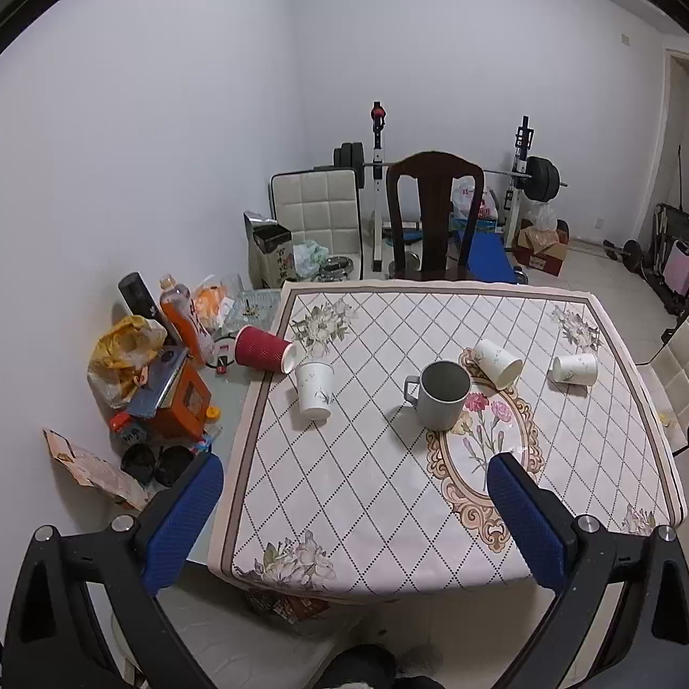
### Is the table farther from the camera than the dark wooden chair, or is it the other way around?
the dark wooden chair

### How wide is the white paper cup at column 315, row 391, for grasping purposes?
around 6.5 centimeters

### How long is the white paper cup at column 315, row 391 in reality?
around 10.9 centimeters

### what is distance of the red ribbed cup at column 264, row 349 to the camera
around 61.6 centimeters

### Give me the range from the camera to the white paper cup at column 315, row 391.
around 55.4 centimeters

### Could you work out the distance between the table at column 382, row 530 and the red ribbed cup at column 264, row 349?
around 39.3 centimeters

